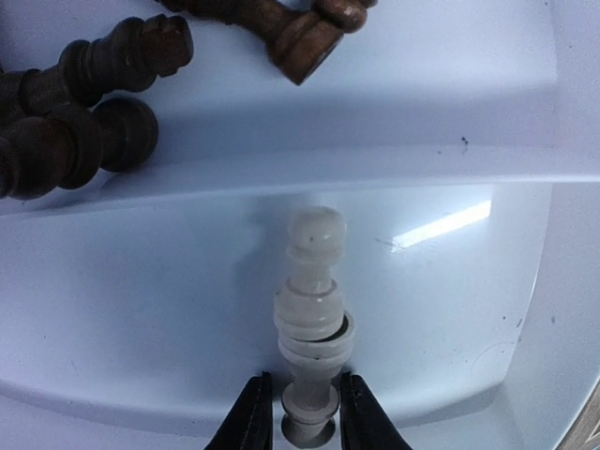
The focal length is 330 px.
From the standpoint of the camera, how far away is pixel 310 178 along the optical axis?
0.07 meters

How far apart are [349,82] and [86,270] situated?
0.284 ft

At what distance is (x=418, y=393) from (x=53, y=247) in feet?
0.41

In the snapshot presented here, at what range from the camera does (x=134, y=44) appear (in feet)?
0.17

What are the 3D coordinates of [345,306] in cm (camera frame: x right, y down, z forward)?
(1.2, 2.1, 8.6)

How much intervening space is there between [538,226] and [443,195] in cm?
3.4

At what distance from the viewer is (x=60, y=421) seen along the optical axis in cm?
10.1

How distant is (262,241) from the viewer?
79 millimetres

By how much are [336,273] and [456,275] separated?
0.111ft

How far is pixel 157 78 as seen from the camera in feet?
0.22

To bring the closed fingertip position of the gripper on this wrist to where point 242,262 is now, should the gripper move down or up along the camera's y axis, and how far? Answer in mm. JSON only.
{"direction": "up", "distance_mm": 42}

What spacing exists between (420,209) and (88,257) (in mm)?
91

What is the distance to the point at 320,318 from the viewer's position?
0.228ft

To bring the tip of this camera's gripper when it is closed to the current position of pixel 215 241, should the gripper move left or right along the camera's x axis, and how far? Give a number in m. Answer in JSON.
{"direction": "left", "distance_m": 0.022}

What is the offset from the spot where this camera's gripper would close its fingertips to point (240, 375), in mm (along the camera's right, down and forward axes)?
(-20, -4, 1)

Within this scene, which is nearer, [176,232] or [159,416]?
[176,232]

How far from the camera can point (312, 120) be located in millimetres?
70

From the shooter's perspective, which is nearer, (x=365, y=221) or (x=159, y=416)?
(x=365, y=221)

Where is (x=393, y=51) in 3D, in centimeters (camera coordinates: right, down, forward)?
(2.0, -3.9, 6.5)

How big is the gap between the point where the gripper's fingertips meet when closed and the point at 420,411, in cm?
4.6

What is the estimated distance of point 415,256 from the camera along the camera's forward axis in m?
0.08

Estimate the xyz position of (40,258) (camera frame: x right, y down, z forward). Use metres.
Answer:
(-0.081, 0.010, 0.081)

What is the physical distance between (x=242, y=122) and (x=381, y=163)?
0.03 m

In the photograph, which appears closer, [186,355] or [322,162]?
[322,162]

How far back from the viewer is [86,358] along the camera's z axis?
0.310ft
